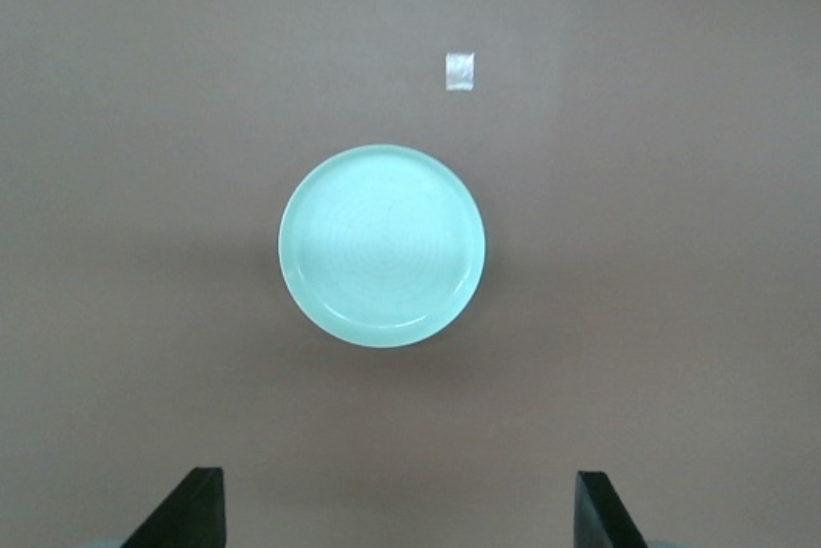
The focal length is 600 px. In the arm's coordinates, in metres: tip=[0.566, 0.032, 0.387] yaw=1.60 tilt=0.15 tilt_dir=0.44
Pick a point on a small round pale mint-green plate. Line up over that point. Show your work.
Small round pale mint-green plate: pixel (382, 240)
Spot straight below the gripper: (402, 230)
Error right in the image ≈ -0.018 m
Error up in the image ≈ -0.008 m
Image right, in the arm's axes = (cos(yaw), sin(yaw)) = (cos(1.60), sin(1.60)) = (-0.029, 1.000)
Image up, in the arm's axes = (-sin(yaw), cos(yaw)) = (-1.000, -0.029)
Move = error right · image right + error up · image up = -0.018 · (-0.029, 1.000) + (-0.008) · (-1.000, -0.029) = (0.009, -0.018) m
Goal = tip + move = (0.566, 0.032) + (0.009, -0.018) = (0.575, 0.014) m
Length of the move = √(0.009² + (-0.018)²) = 0.02012 m
Lined up before the move (within 0.02 m)? 0.02012 ≥ 0.02, so no
